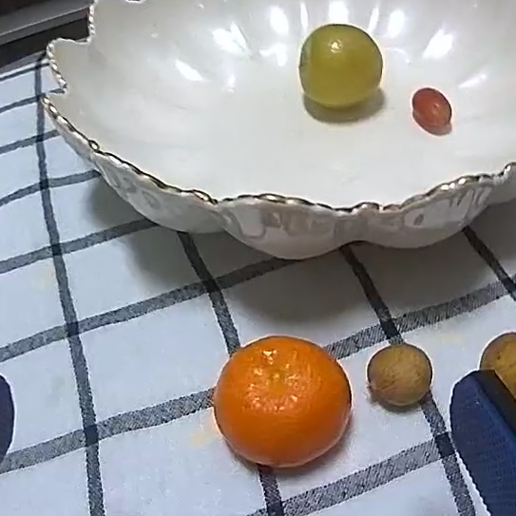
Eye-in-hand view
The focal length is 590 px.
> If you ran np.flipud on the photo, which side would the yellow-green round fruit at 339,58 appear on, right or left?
right
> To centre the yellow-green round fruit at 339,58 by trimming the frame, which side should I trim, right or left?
left
